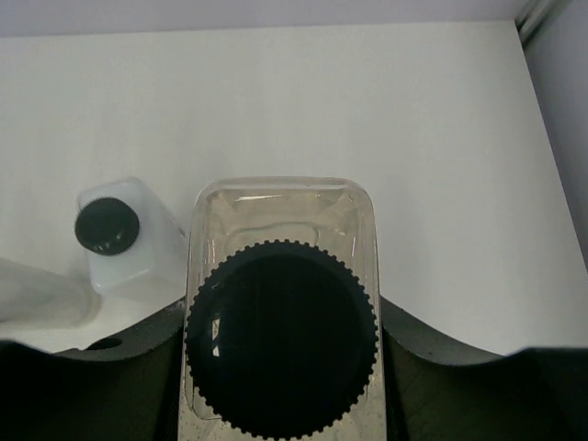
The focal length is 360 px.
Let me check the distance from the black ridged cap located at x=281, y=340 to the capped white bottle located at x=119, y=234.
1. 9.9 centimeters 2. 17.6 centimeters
2. 17.6 centimeters
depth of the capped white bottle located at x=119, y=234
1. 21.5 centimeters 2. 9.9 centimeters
1. 21.5 centimeters
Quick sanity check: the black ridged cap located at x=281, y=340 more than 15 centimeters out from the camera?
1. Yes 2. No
2. No
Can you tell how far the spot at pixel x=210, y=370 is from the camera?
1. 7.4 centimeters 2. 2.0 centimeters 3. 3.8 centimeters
1. 7.4 centimeters
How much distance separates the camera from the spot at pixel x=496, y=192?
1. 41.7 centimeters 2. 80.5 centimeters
1. 41.7 centimeters
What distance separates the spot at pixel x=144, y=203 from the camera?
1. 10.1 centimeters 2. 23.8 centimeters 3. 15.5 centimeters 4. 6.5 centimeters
2. 23.8 centimeters
